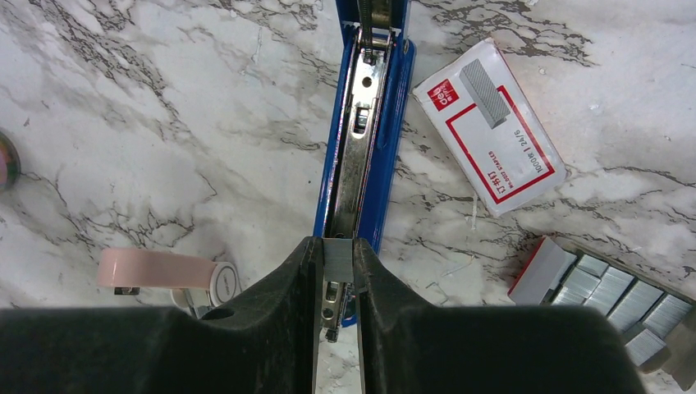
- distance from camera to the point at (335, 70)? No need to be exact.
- 17 cm.
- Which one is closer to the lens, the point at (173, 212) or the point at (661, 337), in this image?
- The point at (661, 337).
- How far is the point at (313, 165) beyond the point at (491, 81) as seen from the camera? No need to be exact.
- 4 cm.
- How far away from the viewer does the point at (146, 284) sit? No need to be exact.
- 15 cm.
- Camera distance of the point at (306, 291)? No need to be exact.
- 10 cm.
